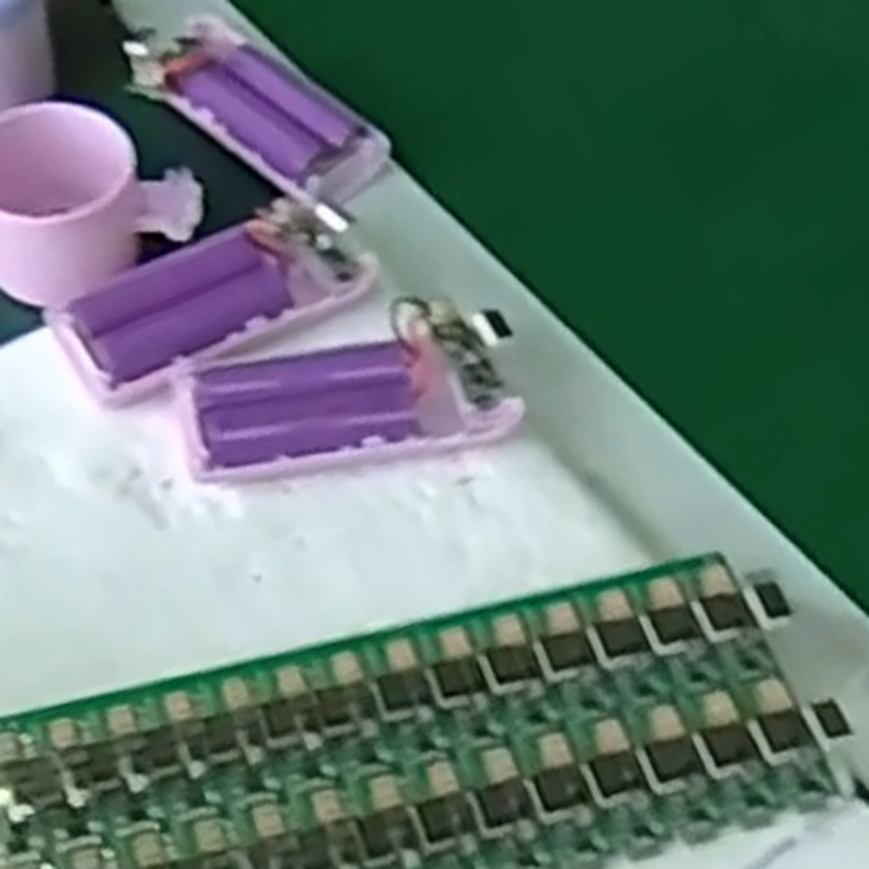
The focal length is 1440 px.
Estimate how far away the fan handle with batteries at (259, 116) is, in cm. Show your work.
Edge pixels: (132, 41), (353, 200)
True span ≈ 10.2 cm
Apparent span = √((353 - 132)² + (200 - 41)²) = 272 px
Depth = focal length · true span / apparent span = 1440 · 10.2 / 272 = 54.0 cm
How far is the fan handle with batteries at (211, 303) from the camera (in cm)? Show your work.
Edge pixels: (68, 359), (350, 233)
True span ≈ 10.2 cm
Apparent span = √((350 - 68)² + (359 - 233)²) = 309 px
Depth = focal length · true span / apparent span = 1440 · 10.2 / 309 = 47.5 cm
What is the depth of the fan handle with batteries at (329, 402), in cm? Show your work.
Edge pixels: (176, 393), (510, 339)
True span ≈ 10.7 cm
Apparent span = √((510 - 176)² + (393 - 339)²) = 338 px
Depth = focal length · true span / apparent span = 1440 · 10.7 / 338 = 45.6 cm
